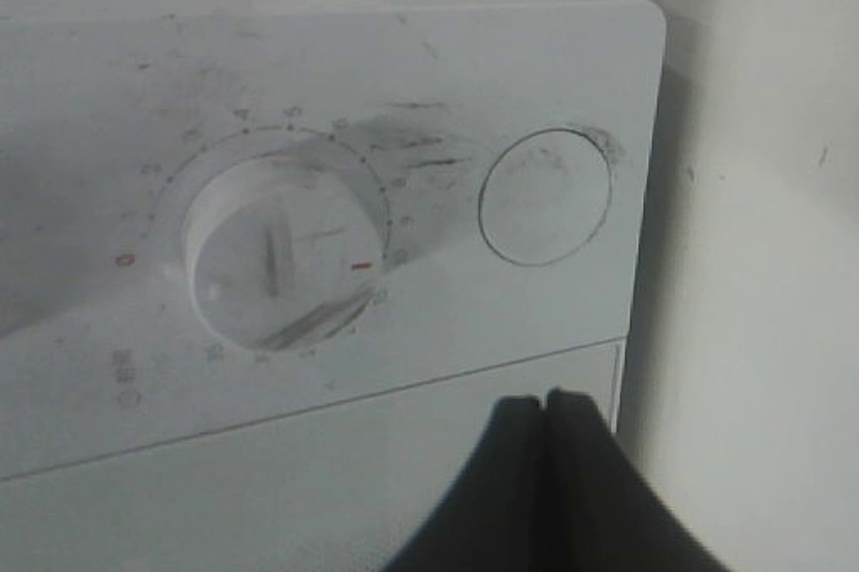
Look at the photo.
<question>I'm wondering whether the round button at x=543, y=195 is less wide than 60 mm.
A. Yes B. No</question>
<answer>A</answer>
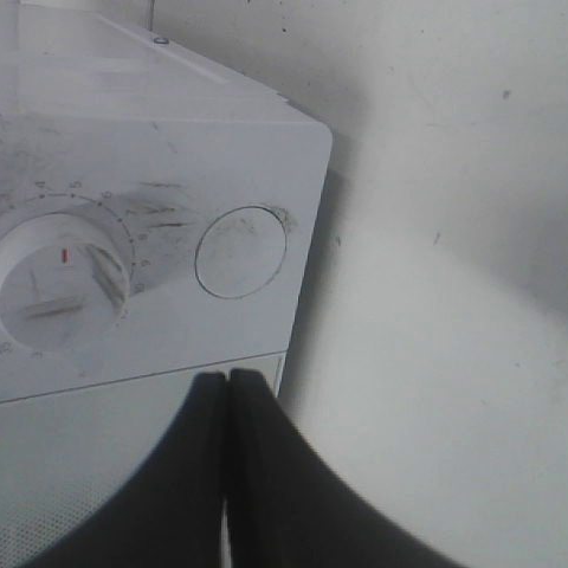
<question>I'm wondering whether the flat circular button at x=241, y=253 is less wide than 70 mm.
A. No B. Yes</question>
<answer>B</answer>
